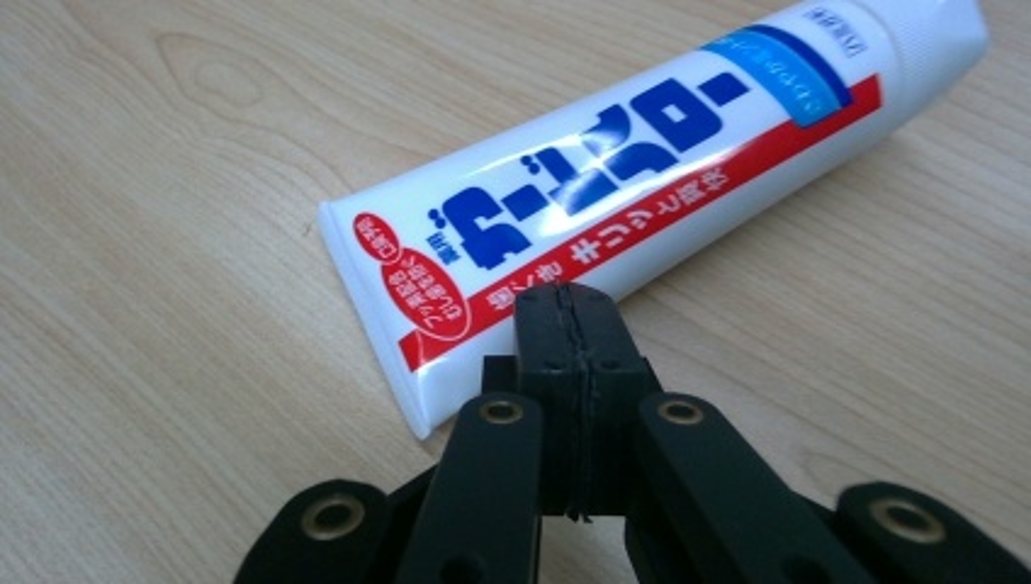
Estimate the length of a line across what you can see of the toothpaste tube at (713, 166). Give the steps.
Physical span: about 15.5 cm
Edge pixels: (364, 325), (986, 43)
Apparent span = sqrt((986 - 364)^2 + (325 - 43)^2) = 683 px
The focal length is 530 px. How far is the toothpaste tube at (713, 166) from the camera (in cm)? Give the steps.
Distance = focal length * physical span / apparent span = 530 * 15.5 / 683 = 12.0 cm
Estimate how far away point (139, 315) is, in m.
0.13
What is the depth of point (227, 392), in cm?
12.1
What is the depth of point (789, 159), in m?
0.11
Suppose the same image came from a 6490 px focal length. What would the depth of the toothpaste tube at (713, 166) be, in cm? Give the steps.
Distance = focal length * physical span / apparent span = 6490 * 15.5 / 683 = 147.3 cm
